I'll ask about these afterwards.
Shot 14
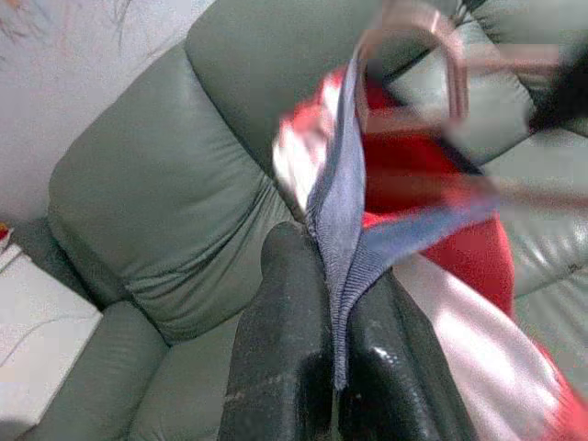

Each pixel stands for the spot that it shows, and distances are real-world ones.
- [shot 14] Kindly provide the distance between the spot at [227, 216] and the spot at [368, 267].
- 815 millimeters
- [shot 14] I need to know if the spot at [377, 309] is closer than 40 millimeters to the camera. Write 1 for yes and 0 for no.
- 0
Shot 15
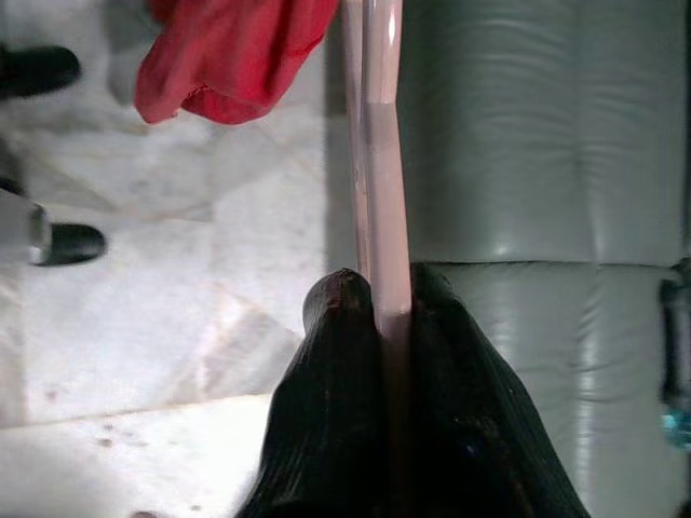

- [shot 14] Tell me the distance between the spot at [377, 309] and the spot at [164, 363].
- 994 millimeters
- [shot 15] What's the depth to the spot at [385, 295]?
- 73 millimeters
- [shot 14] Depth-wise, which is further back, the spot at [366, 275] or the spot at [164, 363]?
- the spot at [164, 363]
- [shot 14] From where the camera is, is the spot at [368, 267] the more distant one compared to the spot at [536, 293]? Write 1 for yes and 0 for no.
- 0
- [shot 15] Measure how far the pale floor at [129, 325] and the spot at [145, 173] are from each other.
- 253 millimeters
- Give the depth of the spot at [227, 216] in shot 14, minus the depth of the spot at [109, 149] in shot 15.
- 163 millimeters
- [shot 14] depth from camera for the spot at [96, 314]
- 1007 millimeters
